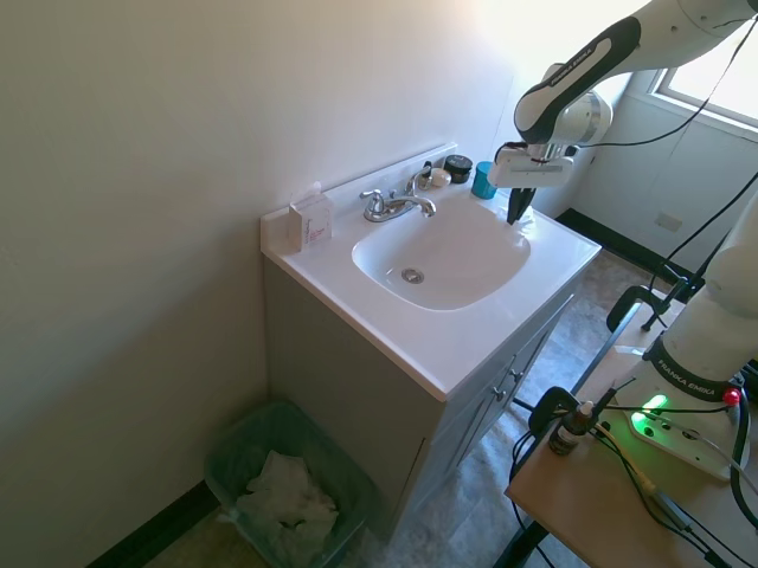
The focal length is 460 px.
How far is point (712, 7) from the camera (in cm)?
58.3
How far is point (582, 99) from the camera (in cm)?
81.5
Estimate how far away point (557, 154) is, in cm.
95.8
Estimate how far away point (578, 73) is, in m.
0.723
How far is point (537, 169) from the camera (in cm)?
99.7
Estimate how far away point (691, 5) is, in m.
0.596
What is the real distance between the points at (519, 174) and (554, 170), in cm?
9.4
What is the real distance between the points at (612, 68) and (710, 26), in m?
0.120
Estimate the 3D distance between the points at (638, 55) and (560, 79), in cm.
11.9
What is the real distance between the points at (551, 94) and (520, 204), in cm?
30.9
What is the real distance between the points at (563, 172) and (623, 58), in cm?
36.5
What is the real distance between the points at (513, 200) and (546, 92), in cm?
29.7
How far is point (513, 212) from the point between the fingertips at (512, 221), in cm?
3.7
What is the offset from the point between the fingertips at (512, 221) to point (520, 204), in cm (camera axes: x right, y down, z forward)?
0.7, -3.5, -4.1
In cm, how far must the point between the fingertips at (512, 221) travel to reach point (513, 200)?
6.1
